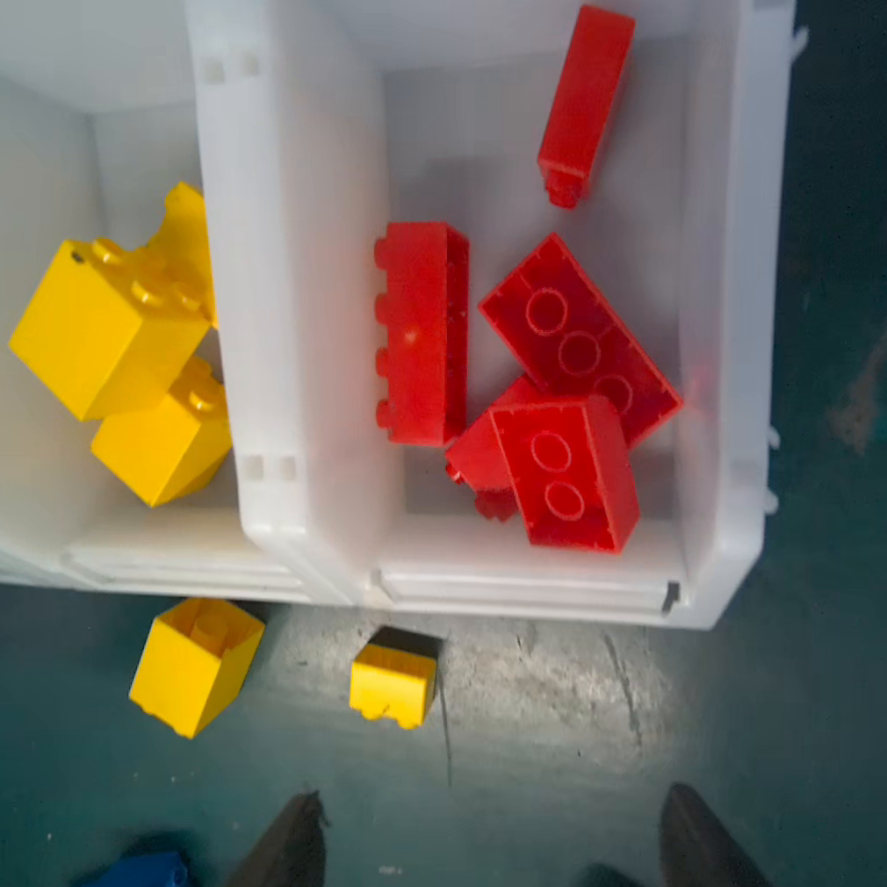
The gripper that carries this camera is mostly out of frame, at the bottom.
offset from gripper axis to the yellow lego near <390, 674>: 3.2 cm left / 7.7 cm down.
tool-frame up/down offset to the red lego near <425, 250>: 6.8 cm up.
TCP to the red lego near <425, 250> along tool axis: 13.0 cm.
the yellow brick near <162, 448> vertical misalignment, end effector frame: 0.5 cm up.
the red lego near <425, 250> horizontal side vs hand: Left.
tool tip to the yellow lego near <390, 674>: 14.3 cm.
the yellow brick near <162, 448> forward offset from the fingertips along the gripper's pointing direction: 13.7 cm.
